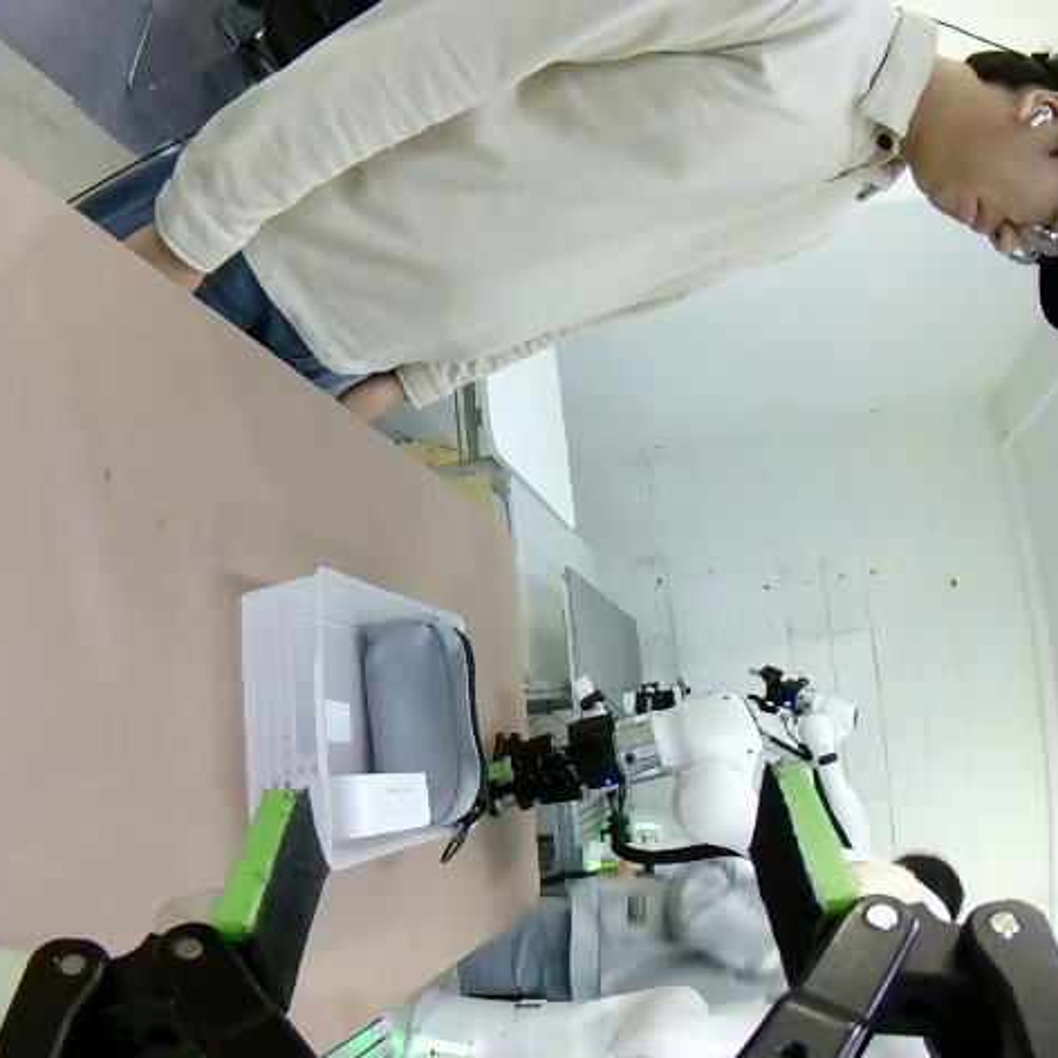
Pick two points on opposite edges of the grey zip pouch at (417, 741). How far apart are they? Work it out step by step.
Actual size: about 10.1 cm
Endpoints: (372, 747), (479, 734)
Size in the image = sqrt((479 - 372)^2 + (747 - 734)^2) = 108 px
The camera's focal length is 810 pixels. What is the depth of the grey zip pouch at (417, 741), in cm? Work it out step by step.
Depth = focal length * actual size / size in the image = 810 * 10.1 / 108 = 75.8 cm
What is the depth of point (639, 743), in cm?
98.8
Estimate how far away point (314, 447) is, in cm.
73.6
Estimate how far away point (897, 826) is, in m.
2.975
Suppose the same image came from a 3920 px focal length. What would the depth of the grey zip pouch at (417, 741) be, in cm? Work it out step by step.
Depth = focal length * actual size / size in the image = 3920 * 10.1 / 108 = 366.6 cm
